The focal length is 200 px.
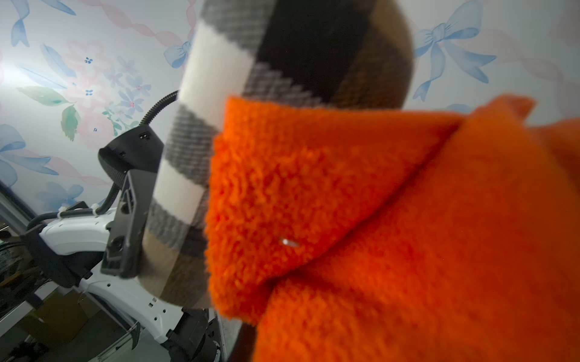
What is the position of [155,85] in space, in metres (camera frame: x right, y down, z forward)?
(-0.370, -0.272, 0.615)

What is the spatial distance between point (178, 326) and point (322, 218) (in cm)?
51.3

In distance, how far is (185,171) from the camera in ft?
0.183

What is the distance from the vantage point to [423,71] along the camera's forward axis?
0.523m

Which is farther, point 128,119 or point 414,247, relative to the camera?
point 128,119

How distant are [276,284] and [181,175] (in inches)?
1.60

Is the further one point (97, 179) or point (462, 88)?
point (97, 179)

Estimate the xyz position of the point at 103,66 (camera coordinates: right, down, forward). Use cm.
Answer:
(-48.2, -29.8, 56.3)

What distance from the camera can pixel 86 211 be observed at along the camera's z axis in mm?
300

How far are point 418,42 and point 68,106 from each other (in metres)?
0.931

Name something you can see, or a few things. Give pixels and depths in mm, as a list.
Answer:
- cloth [376,219]: 55 mm

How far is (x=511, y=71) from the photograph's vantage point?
15.65 inches

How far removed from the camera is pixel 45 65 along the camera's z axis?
0.524 meters

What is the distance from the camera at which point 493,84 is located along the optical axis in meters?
0.428

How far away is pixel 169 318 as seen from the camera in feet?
1.372

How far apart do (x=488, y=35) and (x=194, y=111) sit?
0.614 m

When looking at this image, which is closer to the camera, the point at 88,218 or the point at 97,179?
the point at 88,218

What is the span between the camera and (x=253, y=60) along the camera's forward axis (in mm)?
48
